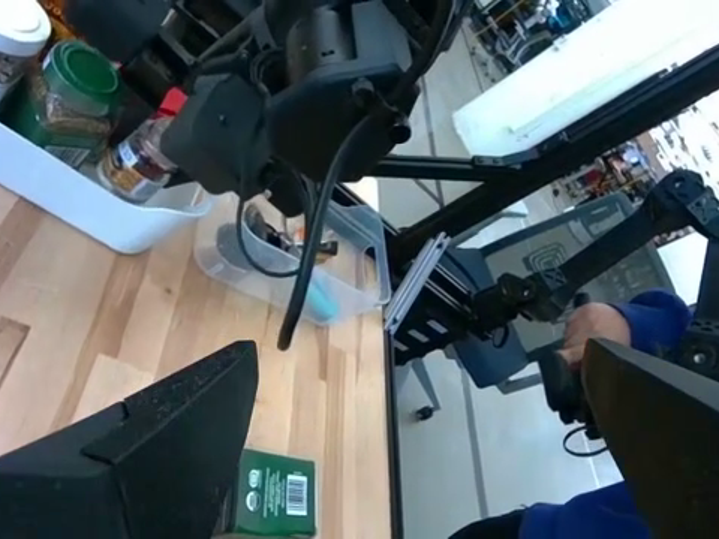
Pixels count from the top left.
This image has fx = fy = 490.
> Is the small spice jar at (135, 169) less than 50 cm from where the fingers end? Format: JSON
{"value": true}
